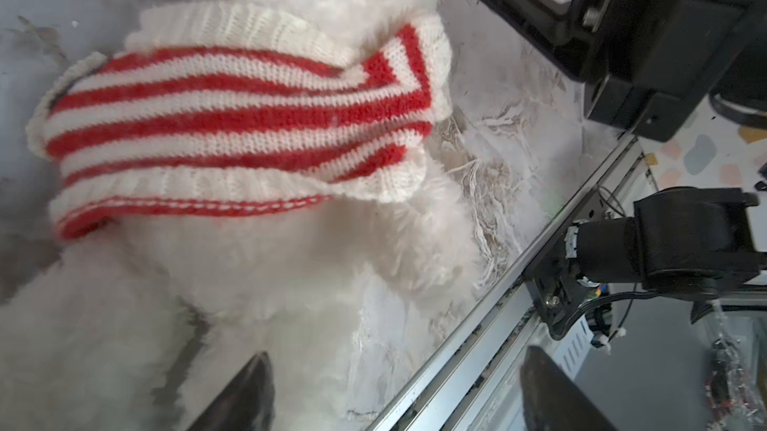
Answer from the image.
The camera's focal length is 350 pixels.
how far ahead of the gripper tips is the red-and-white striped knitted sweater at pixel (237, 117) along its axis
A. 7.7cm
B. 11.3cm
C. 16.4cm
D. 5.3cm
D
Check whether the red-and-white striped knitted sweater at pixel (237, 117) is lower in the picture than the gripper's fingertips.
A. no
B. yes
A
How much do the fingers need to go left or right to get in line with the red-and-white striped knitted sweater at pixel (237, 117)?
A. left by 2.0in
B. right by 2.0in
A
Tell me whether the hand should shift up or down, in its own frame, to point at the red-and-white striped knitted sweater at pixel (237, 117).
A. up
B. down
A
